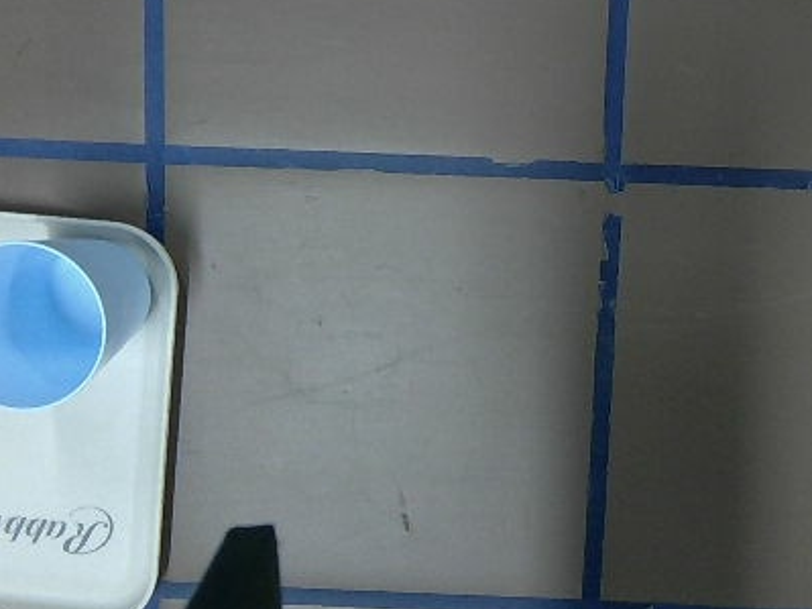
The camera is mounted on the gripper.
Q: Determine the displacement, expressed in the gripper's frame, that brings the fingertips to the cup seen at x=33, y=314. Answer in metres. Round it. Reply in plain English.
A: The TCP reaches the cup seen at x=33, y=314 after a tool-frame translation of 0.25 metres to the left, 0.04 metres down and 0.31 metres forward.
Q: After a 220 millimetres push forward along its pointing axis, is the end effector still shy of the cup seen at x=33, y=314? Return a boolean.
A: True
